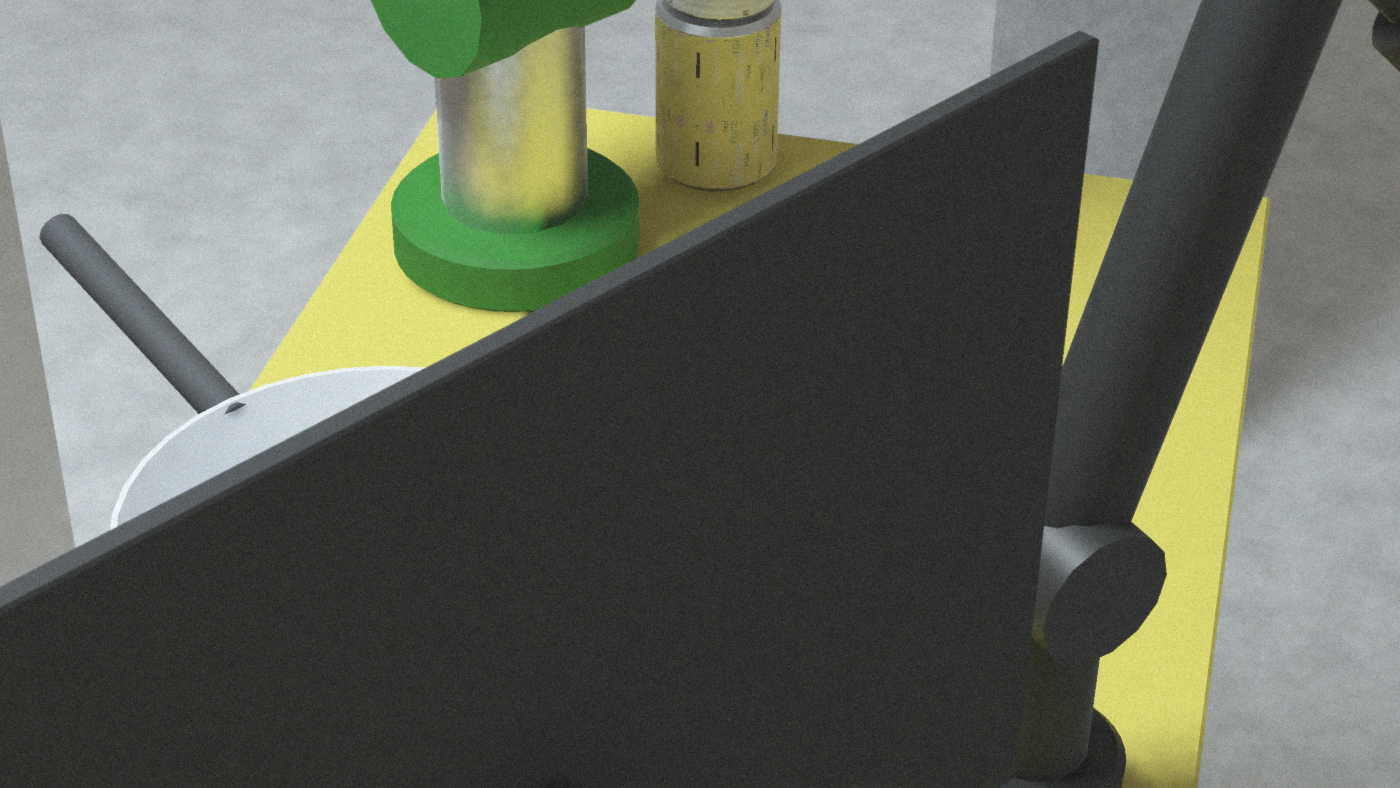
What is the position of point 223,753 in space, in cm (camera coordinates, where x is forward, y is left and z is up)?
(62.6, 11.7, -8.8)

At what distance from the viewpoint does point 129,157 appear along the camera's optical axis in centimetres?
305.2

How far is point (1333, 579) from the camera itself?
243.9 centimetres

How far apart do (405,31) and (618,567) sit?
70.9 centimetres

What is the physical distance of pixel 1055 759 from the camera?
1073 mm

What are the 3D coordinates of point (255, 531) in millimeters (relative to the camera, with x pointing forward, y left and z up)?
(600, 105, -32)

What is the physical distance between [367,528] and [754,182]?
925mm

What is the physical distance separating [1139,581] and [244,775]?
48.1cm

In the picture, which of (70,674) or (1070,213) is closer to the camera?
(70,674)

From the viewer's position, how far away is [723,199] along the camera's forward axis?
152.3 centimetres

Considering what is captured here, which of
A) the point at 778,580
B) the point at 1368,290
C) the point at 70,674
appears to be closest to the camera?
the point at 70,674

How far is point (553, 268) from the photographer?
4.620 feet

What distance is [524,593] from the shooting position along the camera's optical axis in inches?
26.98

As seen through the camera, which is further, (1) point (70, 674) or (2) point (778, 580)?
(2) point (778, 580)

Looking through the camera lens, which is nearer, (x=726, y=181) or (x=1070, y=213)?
(x=1070, y=213)

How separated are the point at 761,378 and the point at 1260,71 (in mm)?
294

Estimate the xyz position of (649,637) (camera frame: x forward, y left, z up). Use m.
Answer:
(0.737, 0.015, -0.070)

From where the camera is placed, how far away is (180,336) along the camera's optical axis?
51.55 inches

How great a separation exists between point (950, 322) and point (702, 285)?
0.124 metres

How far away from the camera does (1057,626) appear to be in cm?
100.6

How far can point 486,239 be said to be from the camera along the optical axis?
1420 millimetres

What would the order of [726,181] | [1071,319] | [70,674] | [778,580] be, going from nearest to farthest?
[70,674] < [778,580] < [1071,319] < [726,181]

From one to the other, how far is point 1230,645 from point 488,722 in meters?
1.756
